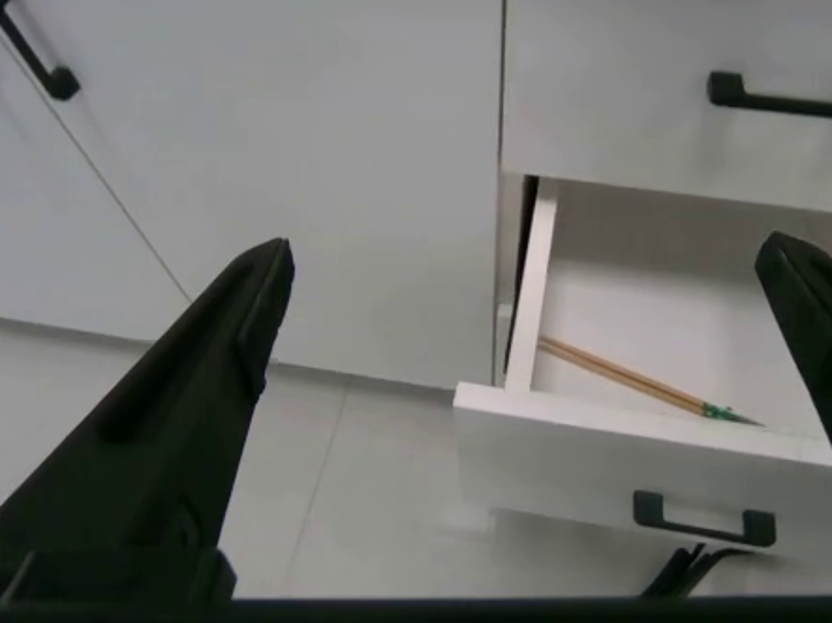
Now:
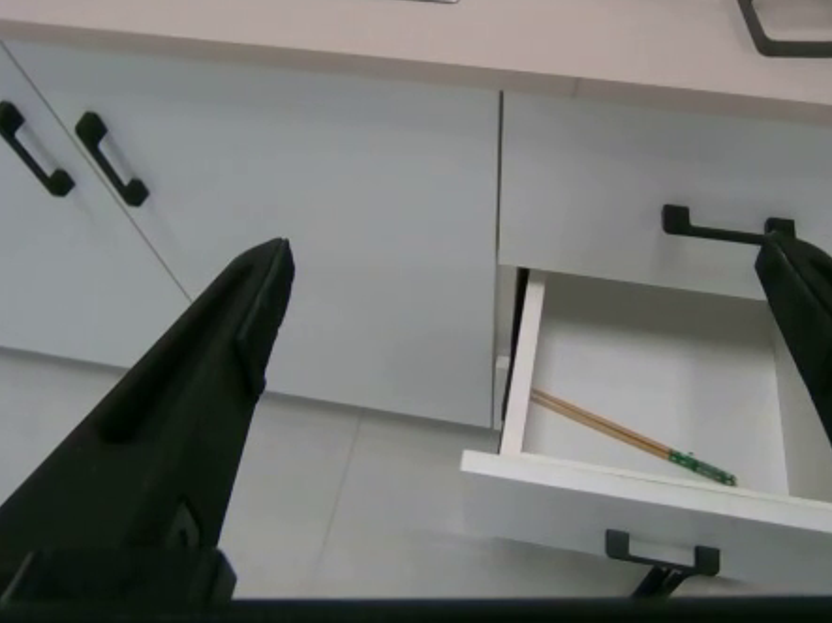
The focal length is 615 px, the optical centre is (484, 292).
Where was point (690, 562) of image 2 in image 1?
[738, 530]
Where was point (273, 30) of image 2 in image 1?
out of view
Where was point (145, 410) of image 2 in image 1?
on the gripper
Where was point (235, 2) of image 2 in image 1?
out of view
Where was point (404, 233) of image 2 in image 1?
[386, 127]
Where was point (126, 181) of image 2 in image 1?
[50, 68]
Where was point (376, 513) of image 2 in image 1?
[364, 497]
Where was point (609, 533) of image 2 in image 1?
[638, 496]
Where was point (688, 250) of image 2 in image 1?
[738, 132]
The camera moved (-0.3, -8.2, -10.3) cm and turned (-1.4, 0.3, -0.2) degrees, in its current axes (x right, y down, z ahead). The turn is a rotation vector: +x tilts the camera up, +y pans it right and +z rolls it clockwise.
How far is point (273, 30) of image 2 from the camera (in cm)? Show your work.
Match in image 1: out of view, so can't triangulate
Depth ≈ 40.7 cm
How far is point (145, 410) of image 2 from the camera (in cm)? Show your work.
Match in image 1: it moves with the camera, so can't triangulate
Depth ≈ 8.6 cm
